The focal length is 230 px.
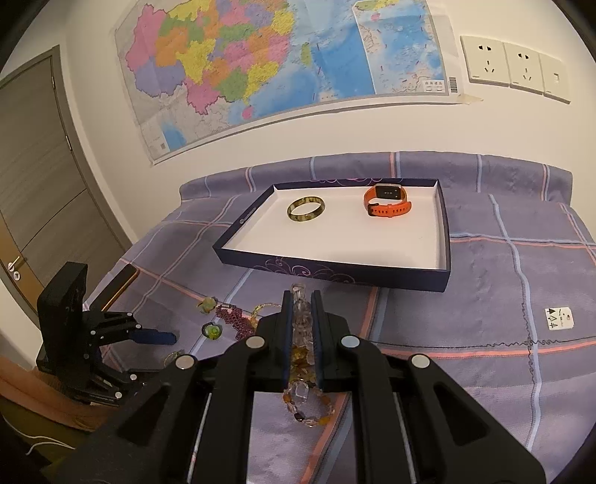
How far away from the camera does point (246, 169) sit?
538 mm

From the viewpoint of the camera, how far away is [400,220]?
291mm

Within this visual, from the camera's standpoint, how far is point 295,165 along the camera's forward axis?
0.477 meters

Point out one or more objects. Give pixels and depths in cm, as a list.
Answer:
- map [275, 63]: 35.1 cm

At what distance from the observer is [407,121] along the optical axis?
13.38 inches

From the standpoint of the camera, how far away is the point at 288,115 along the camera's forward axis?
16.71 inches

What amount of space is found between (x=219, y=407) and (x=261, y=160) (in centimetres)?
54.0

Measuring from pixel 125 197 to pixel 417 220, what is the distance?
1.394 meters

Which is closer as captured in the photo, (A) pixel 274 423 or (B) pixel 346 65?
(A) pixel 274 423

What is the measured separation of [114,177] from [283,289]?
51.86 inches

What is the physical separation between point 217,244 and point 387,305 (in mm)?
242

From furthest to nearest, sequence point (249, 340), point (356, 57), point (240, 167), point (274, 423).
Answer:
point (240, 167) → point (356, 57) → point (274, 423) → point (249, 340)

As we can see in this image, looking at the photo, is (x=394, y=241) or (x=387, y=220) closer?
(x=394, y=241)

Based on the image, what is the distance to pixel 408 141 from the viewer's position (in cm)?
36.2

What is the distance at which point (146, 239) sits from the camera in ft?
1.594

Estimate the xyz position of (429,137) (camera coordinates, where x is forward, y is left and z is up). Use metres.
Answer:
(0.338, -0.235, 0.187)

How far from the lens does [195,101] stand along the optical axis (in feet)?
1.552

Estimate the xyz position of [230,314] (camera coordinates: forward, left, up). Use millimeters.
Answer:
(246, 81, -86)
